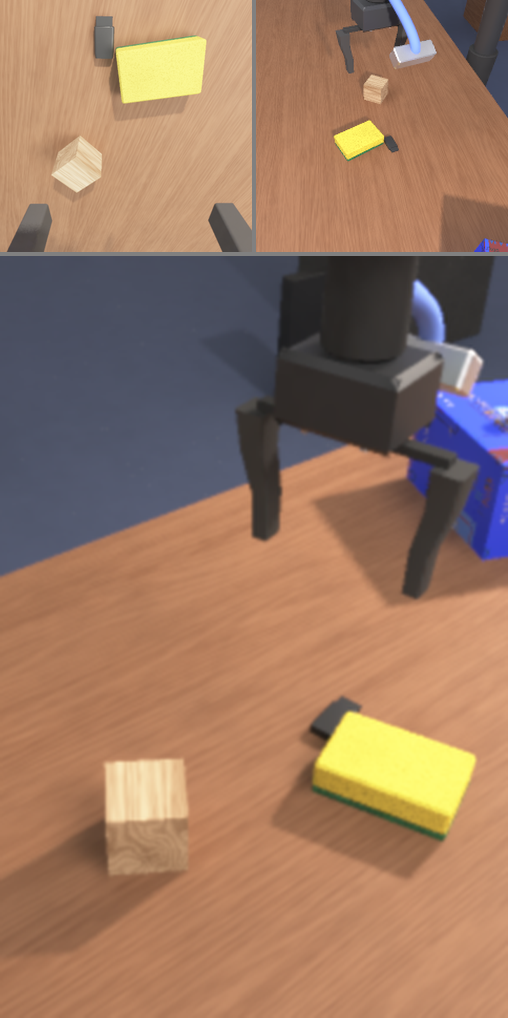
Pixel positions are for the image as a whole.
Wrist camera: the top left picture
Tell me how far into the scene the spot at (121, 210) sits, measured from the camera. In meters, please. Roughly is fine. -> approximately 0.39 m
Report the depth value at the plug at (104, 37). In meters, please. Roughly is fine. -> approximately 0.22 m
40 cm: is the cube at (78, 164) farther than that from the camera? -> no
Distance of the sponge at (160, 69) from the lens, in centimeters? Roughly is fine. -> approximately 22 cm
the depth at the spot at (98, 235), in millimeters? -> approximately 432 mm
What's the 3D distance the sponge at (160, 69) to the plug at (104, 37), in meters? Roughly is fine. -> approximately 0.07 m
